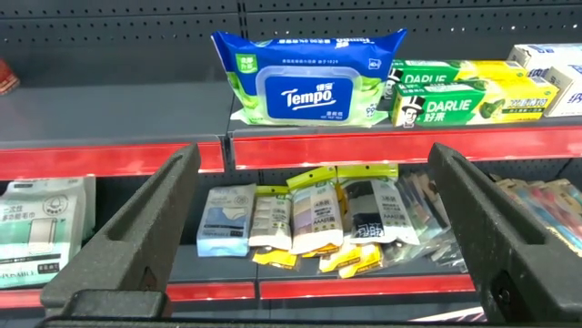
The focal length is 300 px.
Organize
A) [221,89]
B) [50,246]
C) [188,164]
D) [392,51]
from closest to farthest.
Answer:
[188,164] < [392,51] < [221,89] < [50,246]

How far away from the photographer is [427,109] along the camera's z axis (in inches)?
14.00

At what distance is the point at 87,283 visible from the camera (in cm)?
6.7

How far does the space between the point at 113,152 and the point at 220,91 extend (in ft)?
0.56

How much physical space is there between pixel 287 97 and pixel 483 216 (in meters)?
0.27

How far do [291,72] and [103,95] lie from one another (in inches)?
12.29

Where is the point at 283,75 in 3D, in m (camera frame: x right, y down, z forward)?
(-0.006, -0.096, 0.316)

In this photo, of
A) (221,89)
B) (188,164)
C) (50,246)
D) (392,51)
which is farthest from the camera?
(50,246)

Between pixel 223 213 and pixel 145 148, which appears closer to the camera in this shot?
pixel 145 148

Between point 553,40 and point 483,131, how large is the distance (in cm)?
42.2

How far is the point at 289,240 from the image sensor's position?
2.315 ft

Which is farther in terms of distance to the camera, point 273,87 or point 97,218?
point 97,218

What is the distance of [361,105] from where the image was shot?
339mm

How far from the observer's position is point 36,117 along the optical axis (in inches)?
16.05

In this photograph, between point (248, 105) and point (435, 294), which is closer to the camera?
point (248, 105)

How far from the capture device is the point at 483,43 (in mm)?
588

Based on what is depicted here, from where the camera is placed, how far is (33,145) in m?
0.37

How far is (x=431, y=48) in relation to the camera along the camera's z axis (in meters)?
0.59

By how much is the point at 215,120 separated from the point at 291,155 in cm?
11.2

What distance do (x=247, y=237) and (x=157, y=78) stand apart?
1.316ft

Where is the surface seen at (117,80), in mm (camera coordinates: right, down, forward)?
(-275, -137, 479)

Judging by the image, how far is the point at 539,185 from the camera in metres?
0.79

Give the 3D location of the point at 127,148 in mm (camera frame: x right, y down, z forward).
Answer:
(-196, -22, 364)
